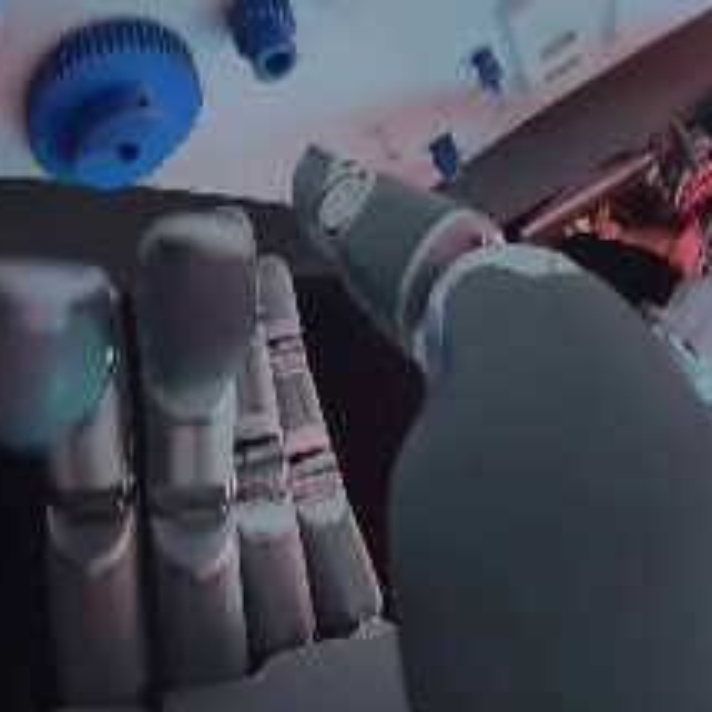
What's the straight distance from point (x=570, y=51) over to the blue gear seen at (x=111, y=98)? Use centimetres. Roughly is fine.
About 25cm apart.
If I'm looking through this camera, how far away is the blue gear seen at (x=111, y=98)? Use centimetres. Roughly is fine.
12cm.
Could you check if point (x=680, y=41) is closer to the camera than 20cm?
No
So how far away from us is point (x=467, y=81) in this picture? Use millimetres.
About 247mm.
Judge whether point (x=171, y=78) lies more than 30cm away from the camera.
No
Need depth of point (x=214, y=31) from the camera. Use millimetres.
Approximately 137mm.
